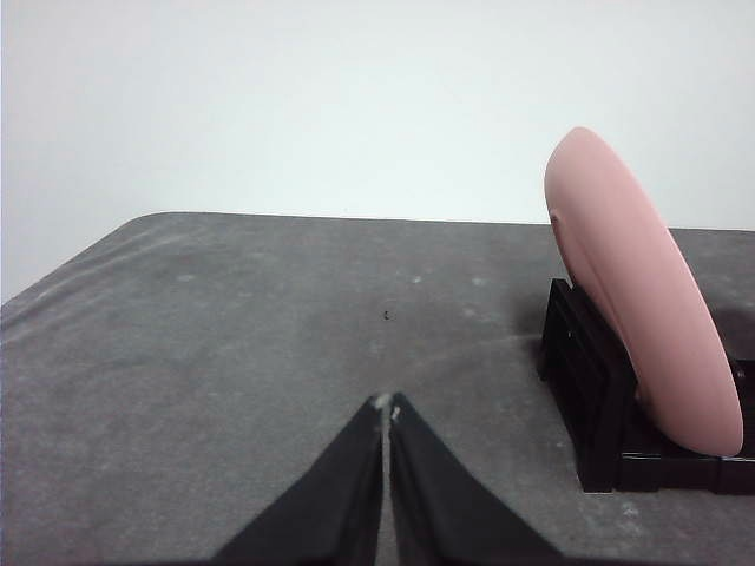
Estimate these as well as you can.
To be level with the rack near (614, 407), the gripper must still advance 5 in.
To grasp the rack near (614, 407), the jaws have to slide right.
